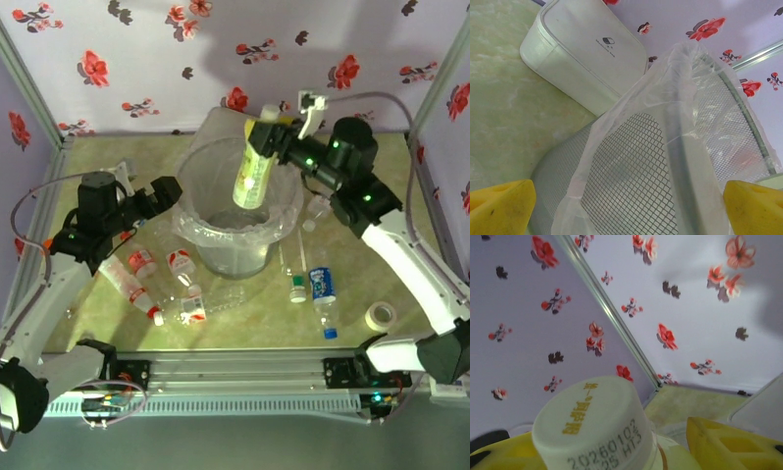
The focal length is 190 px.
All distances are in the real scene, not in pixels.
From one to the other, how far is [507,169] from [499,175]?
1.4 centimetres

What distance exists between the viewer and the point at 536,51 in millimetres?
335

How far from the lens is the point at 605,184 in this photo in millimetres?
135

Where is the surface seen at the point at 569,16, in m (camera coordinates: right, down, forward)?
(-0.108, -0.189, 0.358)

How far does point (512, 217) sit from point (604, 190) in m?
0.07

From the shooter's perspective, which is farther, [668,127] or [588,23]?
[588,23]

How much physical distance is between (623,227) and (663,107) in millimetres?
79

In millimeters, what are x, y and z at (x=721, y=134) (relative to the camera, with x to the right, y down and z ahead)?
(149, 27, 300)

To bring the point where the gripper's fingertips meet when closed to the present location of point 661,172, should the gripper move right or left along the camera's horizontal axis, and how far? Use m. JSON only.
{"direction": "right", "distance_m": 0.018}

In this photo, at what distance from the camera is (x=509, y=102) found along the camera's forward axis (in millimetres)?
319

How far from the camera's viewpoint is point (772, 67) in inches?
28.35

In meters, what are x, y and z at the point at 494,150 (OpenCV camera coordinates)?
(-0.194, 0.049, 0.280)

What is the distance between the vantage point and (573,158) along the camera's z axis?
0.23 metres

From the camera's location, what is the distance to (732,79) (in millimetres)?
254

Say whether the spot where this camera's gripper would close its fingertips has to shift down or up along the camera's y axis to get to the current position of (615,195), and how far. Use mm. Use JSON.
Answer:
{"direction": "down", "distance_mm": 22}

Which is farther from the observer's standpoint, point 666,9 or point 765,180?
point 666,9

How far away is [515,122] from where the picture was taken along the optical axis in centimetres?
31.5

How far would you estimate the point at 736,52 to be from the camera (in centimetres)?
72.8

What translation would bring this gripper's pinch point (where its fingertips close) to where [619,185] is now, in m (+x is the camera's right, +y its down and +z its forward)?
(-0.006, 0.015, 0.031)

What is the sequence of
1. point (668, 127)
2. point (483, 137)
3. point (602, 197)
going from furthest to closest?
point (483, 137), point (602, 197), point (668, 127)

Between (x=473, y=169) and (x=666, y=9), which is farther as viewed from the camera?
(x=666, y=9)

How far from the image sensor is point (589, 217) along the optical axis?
0.460 ft

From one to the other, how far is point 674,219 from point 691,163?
0.03 m

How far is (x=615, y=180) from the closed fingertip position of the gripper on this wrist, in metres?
0.04

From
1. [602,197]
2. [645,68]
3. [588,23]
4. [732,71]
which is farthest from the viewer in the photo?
[645,68]

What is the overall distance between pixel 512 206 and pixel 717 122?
0.29m

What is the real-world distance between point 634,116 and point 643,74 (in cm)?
36.4
